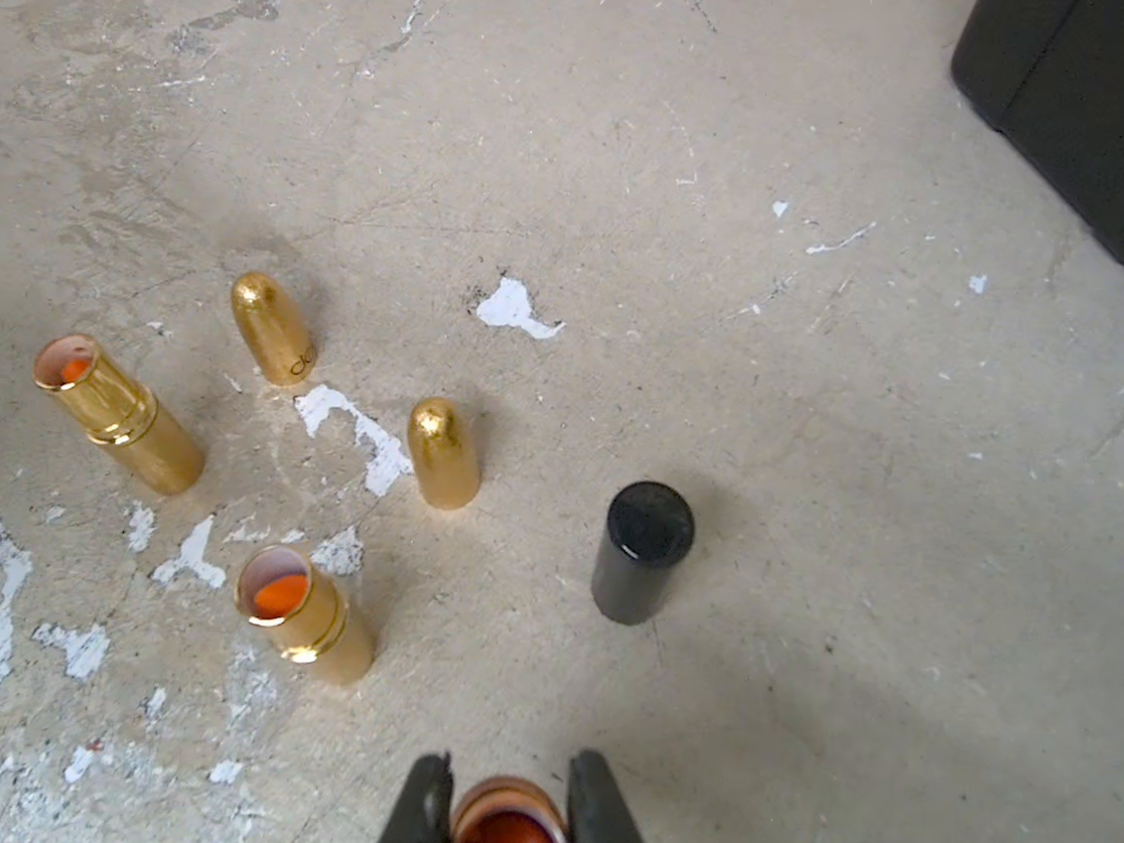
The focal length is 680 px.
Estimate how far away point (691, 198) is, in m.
0.27
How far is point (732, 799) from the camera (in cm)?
16.8
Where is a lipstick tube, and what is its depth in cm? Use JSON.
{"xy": [107, 400], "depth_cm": 17.5}
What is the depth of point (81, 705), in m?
0.18
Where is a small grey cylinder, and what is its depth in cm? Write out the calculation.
Pixel: (651, 522)
Edge pixels: (602, 543), (678, 562)
Size in pixels = √((678 − 602)² + (562 − 543)²) = 78 px
Actual size ≈ 1.7 cm
Depth = focal length × actual size ÷ size in pixels = 680 × 1.7 ÷ 78 = 14.8 cm
